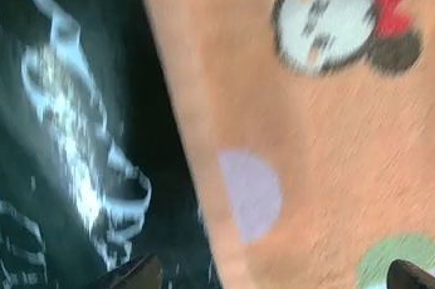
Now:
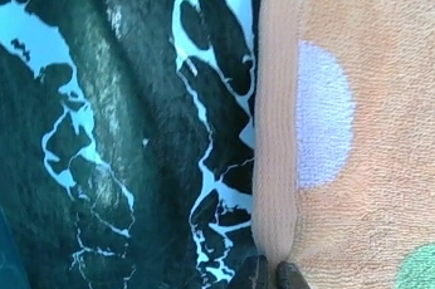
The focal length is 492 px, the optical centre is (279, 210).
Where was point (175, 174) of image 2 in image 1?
[64, 199]
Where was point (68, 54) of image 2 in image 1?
out of view
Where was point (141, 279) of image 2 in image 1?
out of view
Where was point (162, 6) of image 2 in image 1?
[11, 72]
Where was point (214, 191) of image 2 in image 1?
[101, 205]
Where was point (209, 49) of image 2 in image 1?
[59, 95]
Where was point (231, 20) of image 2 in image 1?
[70, 68]
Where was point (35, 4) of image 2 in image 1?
out of view
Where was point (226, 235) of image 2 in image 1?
[123, 237]
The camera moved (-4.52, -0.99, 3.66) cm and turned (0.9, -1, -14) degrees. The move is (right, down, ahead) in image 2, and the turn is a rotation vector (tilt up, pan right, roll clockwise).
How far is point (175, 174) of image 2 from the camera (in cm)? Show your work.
Match in image 1: (64, 199)
Lens distortion: small
Without the rotation = (64, 199) rotated by (-0.9, 1, 14) degrees = (82, 156)
Parallax in x = 82 − 175 = -93 px
Pixels from centre = 82 − 279 = -197 px
Depth = (focal length × move right − pixels from centre × move ahead) ÷ parallax = (492 × (-4.52) − (-197) × 3.66) ÷ (-93) = (-2223.84 − (-721.02)) ÷ (-93) = -1502.82 ÷ (-93) = 16.2 cm
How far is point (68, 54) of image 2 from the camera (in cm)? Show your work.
Match in image 1: out of view, so can't triangulate
Estimated depth ≈ 14.3 cm
